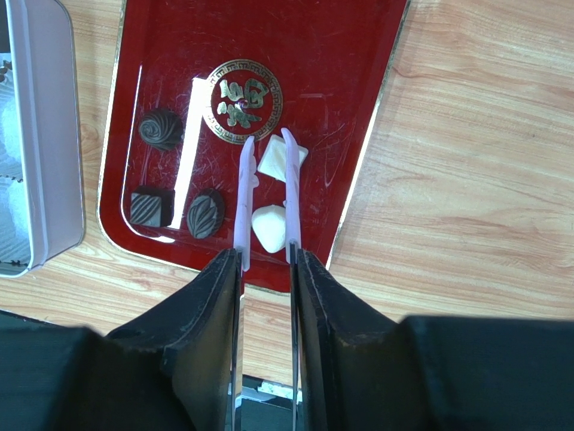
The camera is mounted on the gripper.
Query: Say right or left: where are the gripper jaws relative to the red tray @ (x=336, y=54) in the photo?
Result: left
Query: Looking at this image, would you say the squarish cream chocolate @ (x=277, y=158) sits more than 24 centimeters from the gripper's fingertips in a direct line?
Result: No
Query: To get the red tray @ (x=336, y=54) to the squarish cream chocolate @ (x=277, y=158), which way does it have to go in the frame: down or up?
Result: down
